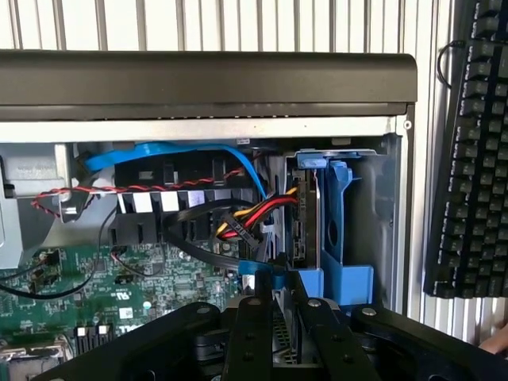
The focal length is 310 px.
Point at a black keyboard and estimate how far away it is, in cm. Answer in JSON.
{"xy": [466, 265], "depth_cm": 35.0}
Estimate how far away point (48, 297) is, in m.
0.302
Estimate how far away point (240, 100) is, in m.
0.166
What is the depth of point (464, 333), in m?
0.400
